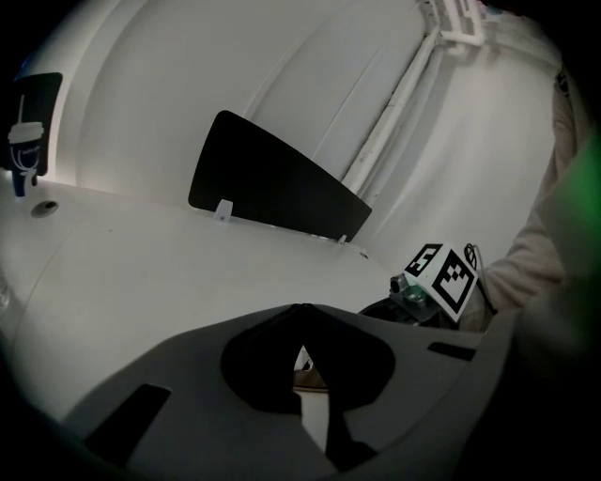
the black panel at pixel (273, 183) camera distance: 39.0 cm
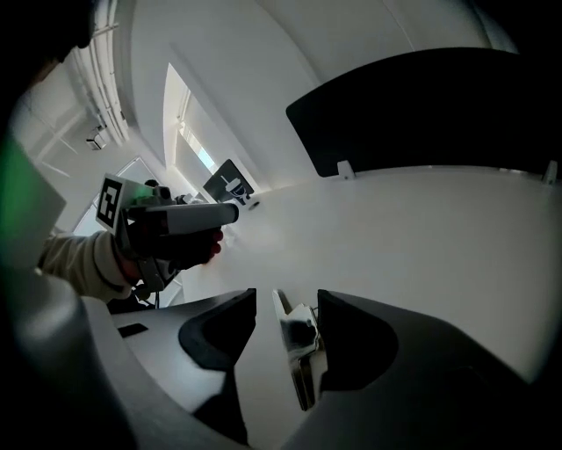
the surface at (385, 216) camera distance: 22.0 cm
